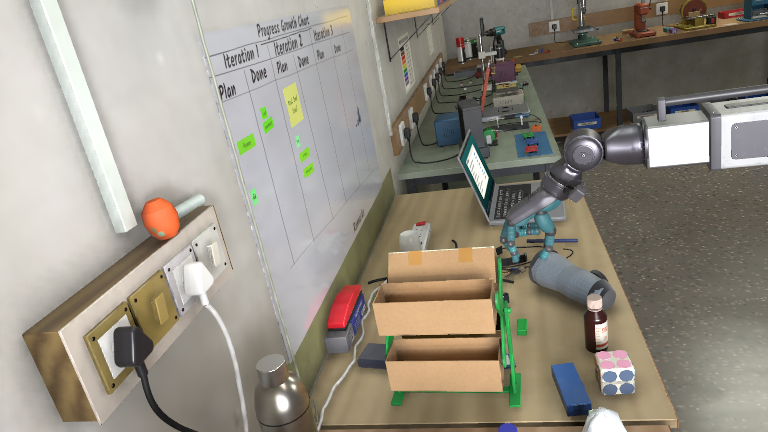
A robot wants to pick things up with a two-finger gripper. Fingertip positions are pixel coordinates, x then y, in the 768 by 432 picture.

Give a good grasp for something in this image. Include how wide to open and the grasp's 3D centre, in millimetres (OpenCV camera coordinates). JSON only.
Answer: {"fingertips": [[591, 376], [637, 373]], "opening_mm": 77, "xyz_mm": [401, 276, 987]}

